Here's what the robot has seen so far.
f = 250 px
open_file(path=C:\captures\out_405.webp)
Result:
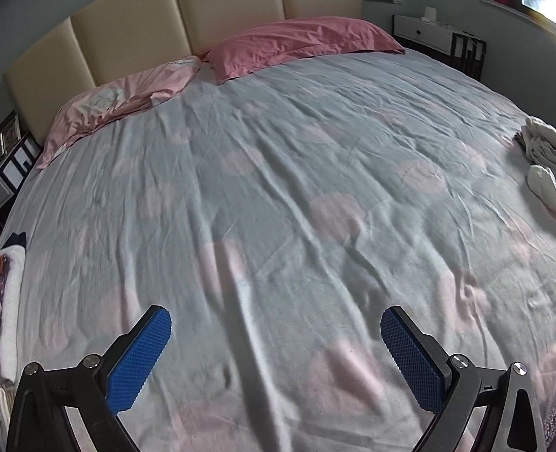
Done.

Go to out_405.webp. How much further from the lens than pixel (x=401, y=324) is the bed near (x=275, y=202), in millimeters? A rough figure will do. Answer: 232 mm
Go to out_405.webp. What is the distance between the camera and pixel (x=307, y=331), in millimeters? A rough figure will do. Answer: 212 mm
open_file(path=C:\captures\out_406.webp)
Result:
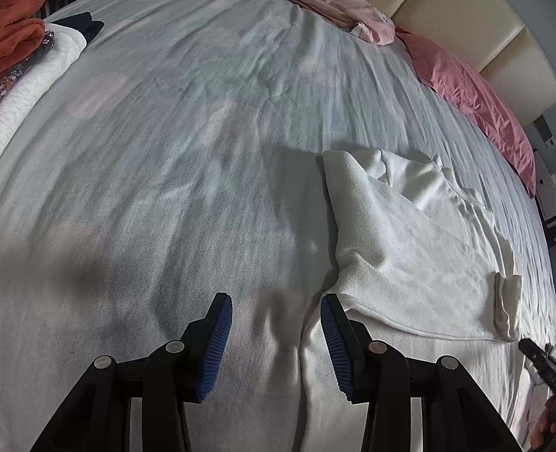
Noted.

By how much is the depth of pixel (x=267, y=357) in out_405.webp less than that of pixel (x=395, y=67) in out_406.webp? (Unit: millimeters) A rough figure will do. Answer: 253 mm
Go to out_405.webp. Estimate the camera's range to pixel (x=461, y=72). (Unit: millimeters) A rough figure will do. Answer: 622 mm
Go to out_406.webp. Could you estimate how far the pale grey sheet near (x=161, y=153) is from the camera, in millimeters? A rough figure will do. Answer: 176 mm
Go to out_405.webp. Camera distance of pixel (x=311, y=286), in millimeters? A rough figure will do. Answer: 243 mm
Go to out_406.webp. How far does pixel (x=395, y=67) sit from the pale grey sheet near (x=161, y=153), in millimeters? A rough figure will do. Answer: 556 mm
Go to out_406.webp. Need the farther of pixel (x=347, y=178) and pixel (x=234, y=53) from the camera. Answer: Pixel (x=234, y=53)
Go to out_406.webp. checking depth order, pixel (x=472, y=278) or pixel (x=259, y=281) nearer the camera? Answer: Pixel (x=259, y=281)
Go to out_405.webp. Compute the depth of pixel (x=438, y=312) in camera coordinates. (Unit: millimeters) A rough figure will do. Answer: 198 mm
